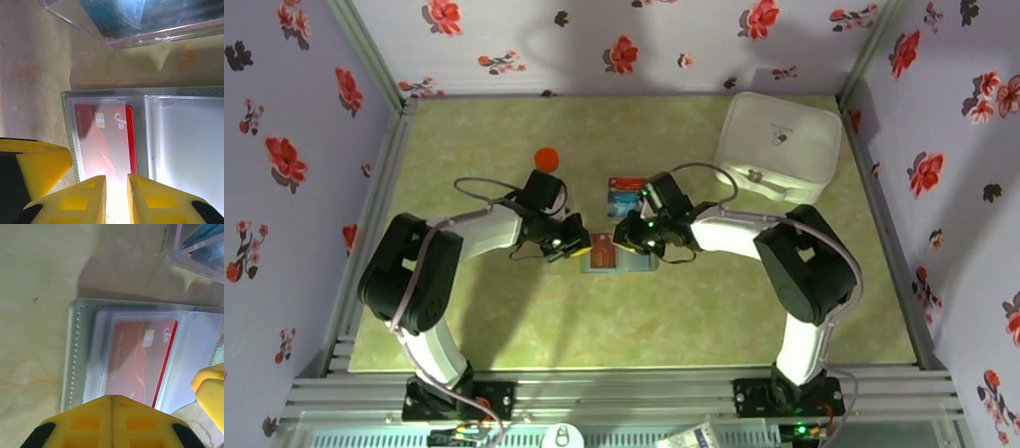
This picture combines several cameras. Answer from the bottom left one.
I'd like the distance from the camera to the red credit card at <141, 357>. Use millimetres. 111 millimetres.
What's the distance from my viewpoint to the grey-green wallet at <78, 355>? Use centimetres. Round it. 9 centimetres.
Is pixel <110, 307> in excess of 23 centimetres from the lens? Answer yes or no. No.
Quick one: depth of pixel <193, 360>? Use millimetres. 160 millimetres.
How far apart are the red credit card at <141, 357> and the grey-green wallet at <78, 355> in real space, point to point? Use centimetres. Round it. 4 centimetres.
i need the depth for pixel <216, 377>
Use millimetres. 121 millimetres.
